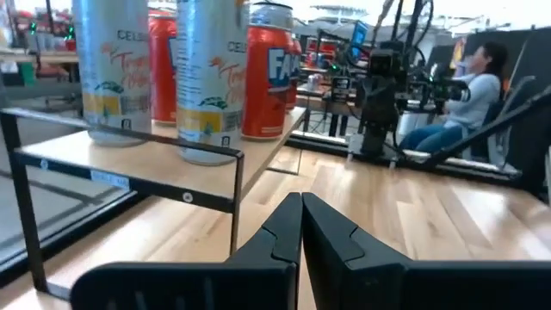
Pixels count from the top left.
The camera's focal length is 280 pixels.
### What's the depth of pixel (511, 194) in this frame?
approx. 0.634 meters

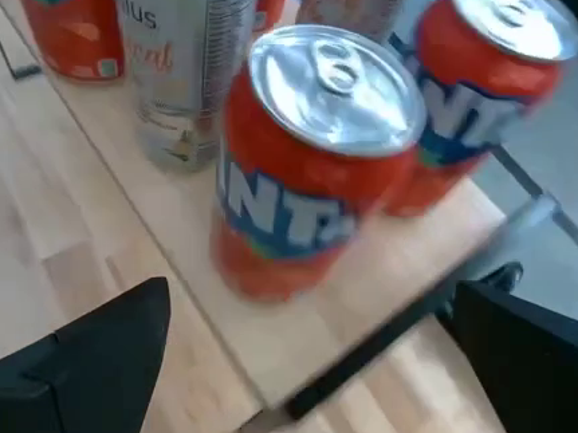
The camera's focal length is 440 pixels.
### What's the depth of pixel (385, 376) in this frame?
approx. 0.369 meters

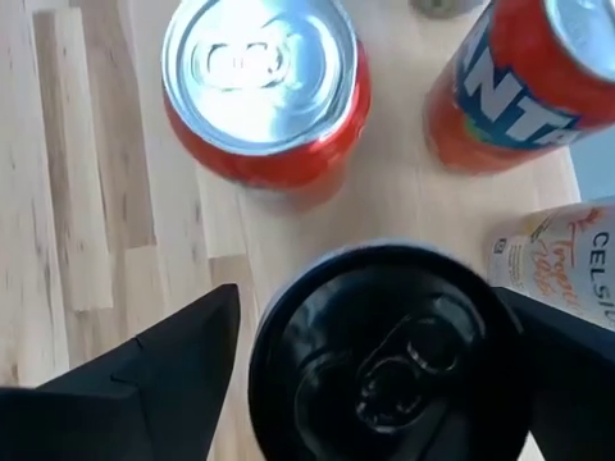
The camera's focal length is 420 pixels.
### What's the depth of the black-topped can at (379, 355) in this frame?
approx. 0.079 meters

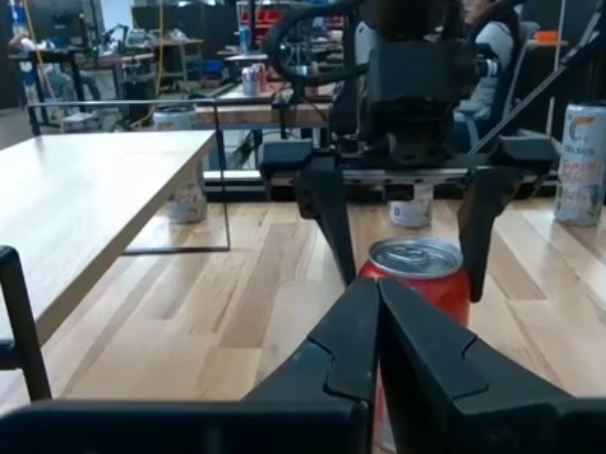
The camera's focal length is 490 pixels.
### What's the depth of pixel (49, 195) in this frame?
approx. 0.344 meters

